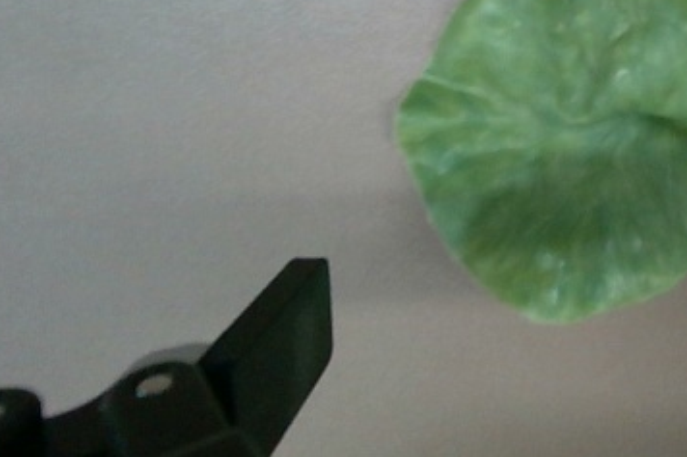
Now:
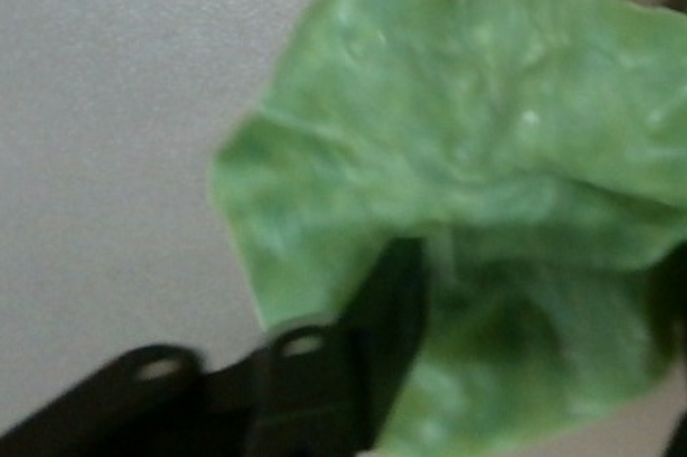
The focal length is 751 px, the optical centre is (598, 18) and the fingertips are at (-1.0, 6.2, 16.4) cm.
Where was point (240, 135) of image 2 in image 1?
[412, 93]
